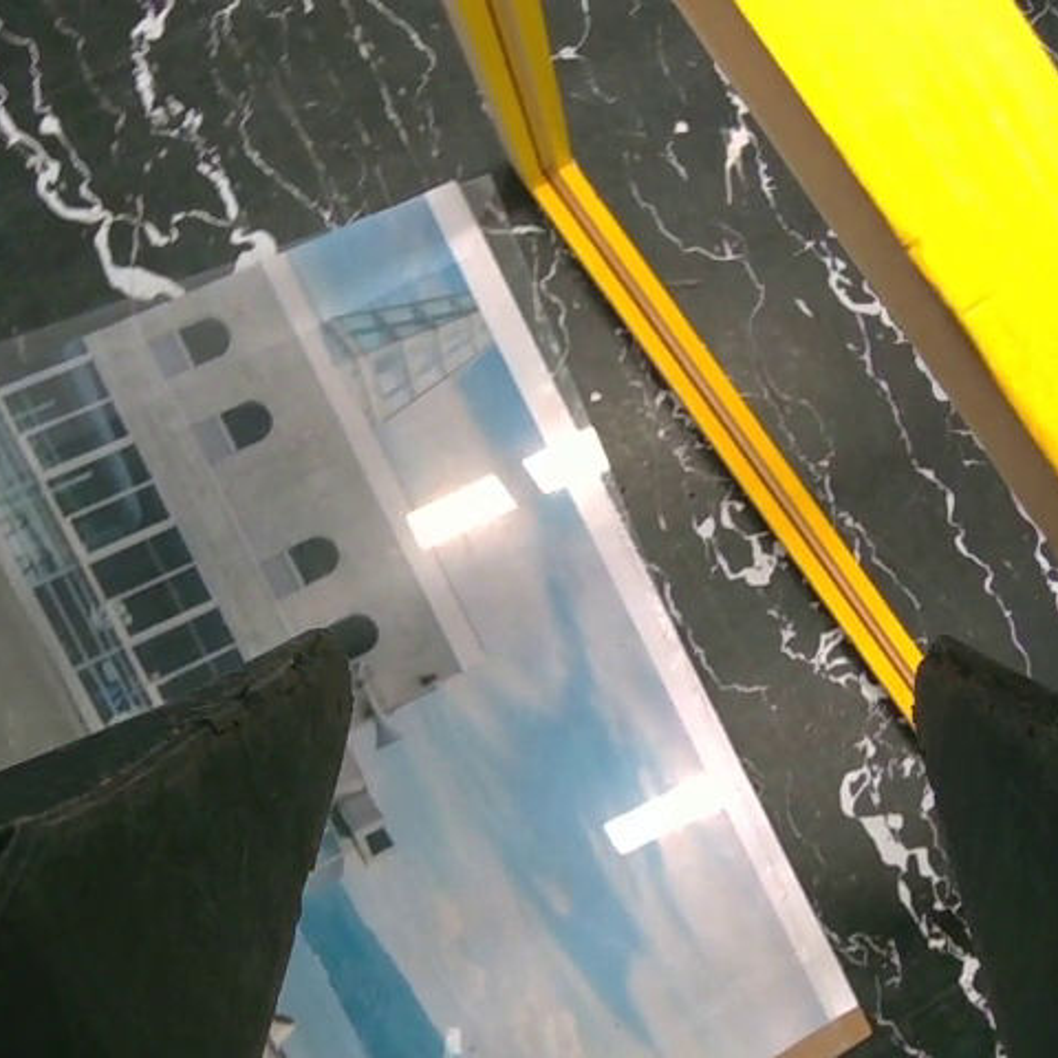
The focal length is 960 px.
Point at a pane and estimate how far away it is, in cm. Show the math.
Position in the image: (87, 430)
Edges: (36, 452), (119, 417)
Apparent size = sqrt((119 - 36)**2 + (452 - 417)**2) = 90 px
True size ~ 3.4 cm
Depth = focal length * true size / apparent size = 960 * 3.4 / 90 = 36.3 cm
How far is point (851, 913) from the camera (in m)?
0.42
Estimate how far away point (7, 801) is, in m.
0.08
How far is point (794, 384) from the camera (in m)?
0.42
